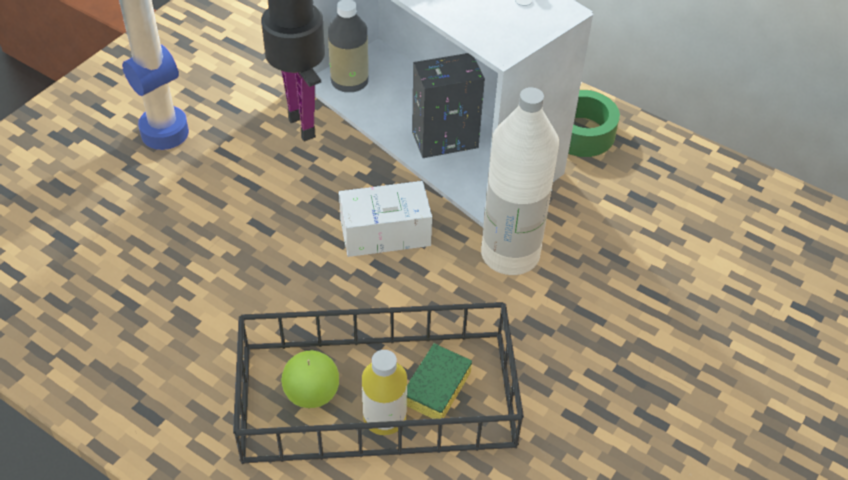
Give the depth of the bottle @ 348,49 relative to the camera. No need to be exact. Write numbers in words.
one hundred sixty-nine centimetres
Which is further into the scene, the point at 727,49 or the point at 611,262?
the point at 727,49
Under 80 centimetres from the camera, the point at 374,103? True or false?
false
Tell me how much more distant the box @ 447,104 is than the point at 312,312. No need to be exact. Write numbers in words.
twenty-one centimetres
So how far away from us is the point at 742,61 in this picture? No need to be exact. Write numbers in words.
one hundred eighty-seven centimetres
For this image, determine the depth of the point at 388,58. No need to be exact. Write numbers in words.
one hundred eighty-two centimetres
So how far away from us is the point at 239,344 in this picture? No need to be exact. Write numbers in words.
one hundred thirty-four centimetres
